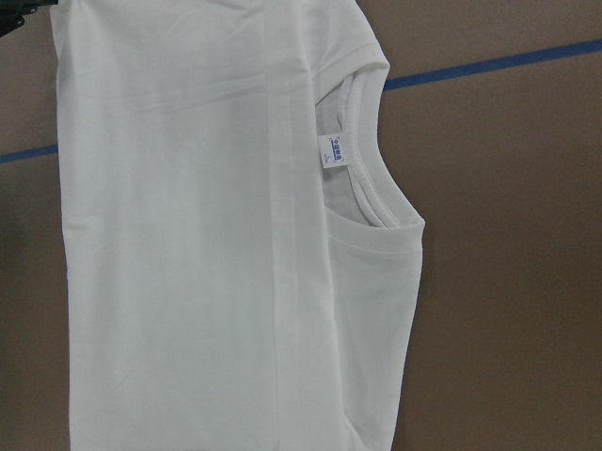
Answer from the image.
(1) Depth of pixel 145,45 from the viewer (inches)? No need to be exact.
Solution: 19
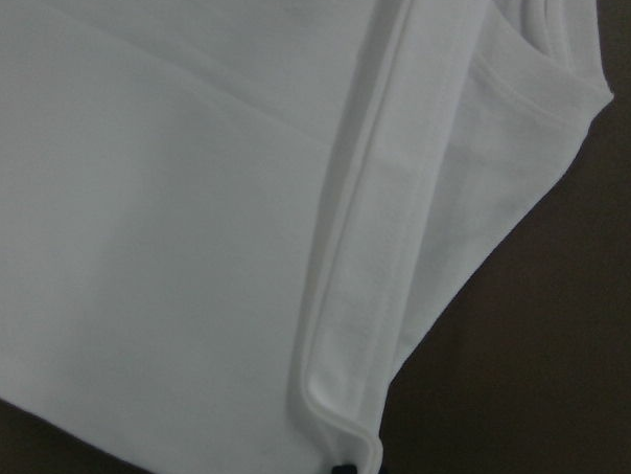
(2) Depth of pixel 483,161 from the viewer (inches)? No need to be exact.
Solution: 8
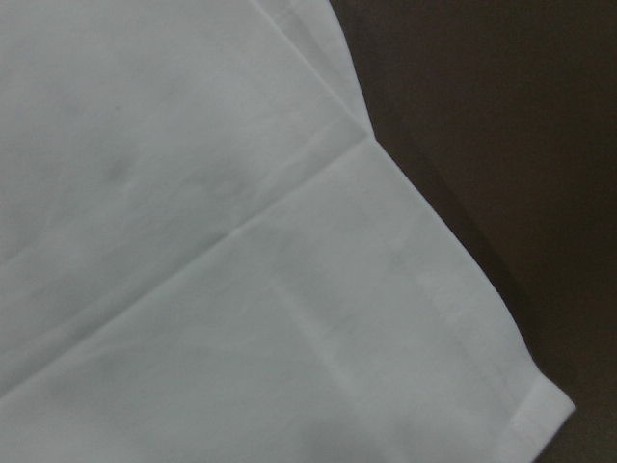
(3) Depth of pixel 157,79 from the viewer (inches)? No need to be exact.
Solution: 7
